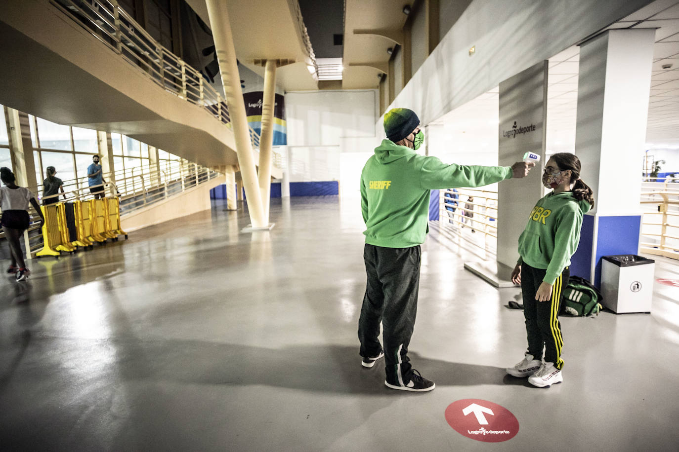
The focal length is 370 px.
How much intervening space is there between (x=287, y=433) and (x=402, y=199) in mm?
1434

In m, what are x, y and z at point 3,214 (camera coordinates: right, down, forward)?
(-4.74, -0.16, 5.27)

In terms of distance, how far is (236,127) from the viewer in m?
8.63

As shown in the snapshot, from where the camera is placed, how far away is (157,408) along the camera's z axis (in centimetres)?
226

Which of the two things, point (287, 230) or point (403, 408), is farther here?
point (287, 230)

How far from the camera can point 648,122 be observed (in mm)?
12305

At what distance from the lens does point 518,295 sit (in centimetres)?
410

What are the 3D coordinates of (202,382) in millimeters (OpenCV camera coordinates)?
(-931, 1066, 2541)

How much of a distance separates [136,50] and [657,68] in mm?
17715

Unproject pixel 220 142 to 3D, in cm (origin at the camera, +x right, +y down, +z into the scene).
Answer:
(-336, -235, 1051)

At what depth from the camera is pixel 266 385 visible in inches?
97.9

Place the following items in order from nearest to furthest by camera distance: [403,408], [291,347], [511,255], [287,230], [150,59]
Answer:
[403,408], [291,347], [511,255], [150,59], [287,230]

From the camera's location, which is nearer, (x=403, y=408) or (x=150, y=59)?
(x=403, y=408)

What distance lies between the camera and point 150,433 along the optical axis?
203cm

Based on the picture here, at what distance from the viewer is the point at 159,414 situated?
2.20 m

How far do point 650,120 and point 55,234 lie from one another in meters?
15.6

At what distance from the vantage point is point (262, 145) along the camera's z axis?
10.4m

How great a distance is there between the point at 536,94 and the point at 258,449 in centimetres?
425

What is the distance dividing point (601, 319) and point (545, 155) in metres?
1.79

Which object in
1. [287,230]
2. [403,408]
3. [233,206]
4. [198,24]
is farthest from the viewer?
[198,24]

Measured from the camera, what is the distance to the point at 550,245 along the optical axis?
2.22 meters

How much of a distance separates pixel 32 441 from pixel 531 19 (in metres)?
5.44

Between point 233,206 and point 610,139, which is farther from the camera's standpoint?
point 233,206
